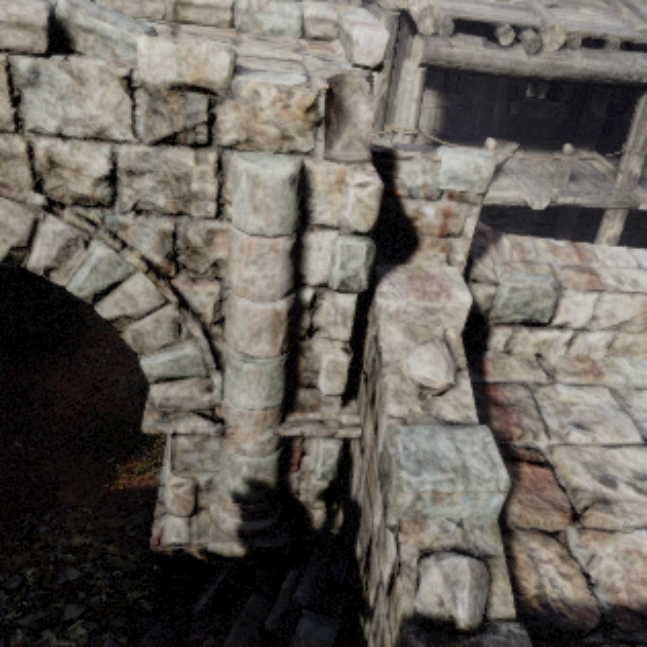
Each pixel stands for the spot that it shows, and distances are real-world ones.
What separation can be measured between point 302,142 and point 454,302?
5.73ft

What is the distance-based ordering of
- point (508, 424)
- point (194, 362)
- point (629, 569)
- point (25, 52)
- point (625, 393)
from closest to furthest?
point (25, 52) < point (629, 569) < point (194, 362) < point (508, 424) < point (625, 393)

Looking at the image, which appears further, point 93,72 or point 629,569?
point 629,569

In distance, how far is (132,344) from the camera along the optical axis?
17.3 ft

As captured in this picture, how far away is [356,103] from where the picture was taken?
4882 mm

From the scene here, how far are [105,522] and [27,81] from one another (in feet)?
15.4

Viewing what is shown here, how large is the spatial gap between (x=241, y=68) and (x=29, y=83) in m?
1.32

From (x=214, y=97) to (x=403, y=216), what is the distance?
6.79 ft

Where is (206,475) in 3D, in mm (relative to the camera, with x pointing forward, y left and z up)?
(6117, 1082, -1440)

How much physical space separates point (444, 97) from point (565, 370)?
26.8 ft

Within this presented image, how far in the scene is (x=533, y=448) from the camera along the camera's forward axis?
567cm

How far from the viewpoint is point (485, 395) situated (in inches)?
248

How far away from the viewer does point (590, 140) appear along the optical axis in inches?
549

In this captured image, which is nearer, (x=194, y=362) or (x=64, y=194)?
(x=64, y=194)

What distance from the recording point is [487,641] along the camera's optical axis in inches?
145

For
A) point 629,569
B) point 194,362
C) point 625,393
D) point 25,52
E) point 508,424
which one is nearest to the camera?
point 25,52

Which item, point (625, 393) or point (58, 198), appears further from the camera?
point (625, 393)

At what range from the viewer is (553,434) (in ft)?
19.3

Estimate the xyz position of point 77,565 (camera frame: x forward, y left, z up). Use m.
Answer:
(6.62, 2.48, -2.47)

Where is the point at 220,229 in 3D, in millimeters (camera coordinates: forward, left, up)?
(4869, 733, 667)

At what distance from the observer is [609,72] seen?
1142cm

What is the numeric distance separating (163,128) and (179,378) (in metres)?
2.01

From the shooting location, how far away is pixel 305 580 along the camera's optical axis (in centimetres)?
597
